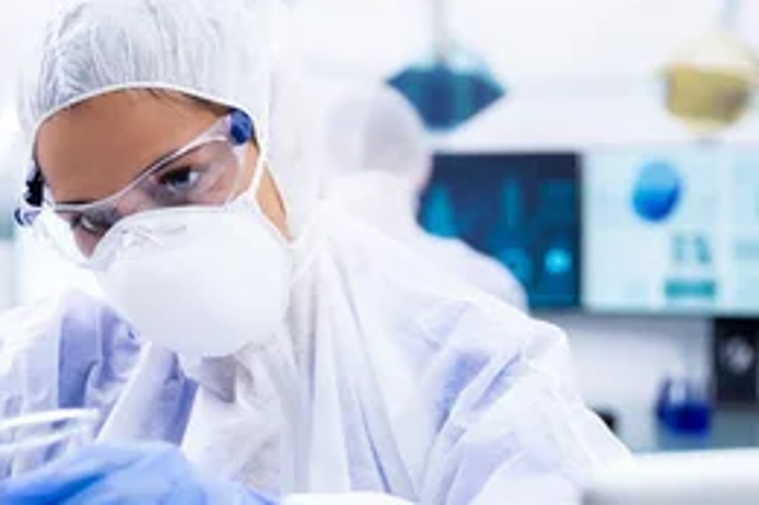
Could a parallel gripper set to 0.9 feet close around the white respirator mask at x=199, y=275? Yes
